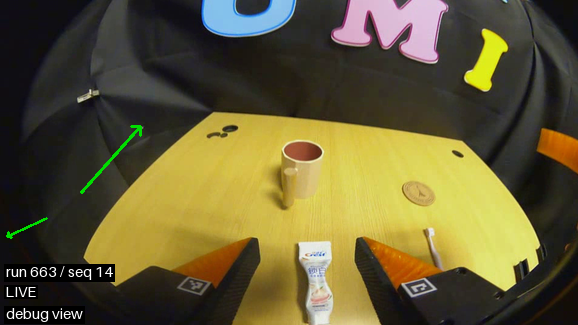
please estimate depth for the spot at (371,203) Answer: Around 37 centimetres.
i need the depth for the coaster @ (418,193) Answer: Around 38 centimetres.
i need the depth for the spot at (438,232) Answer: About 28 centimetres.
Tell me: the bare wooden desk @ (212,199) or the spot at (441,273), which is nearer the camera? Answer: Looks like the spot at (441,273).
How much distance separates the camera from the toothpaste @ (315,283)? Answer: About 21 centimetres.
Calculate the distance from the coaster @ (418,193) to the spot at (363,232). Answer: approx 19 centimetres
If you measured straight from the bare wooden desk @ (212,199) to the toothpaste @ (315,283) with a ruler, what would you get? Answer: Just about 26 centimetres.
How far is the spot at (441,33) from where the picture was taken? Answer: About 31 centimetres.
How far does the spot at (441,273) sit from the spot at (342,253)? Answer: Straight line: 24 centimetres.
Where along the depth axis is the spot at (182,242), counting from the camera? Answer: About 28 centimetres from the camera.
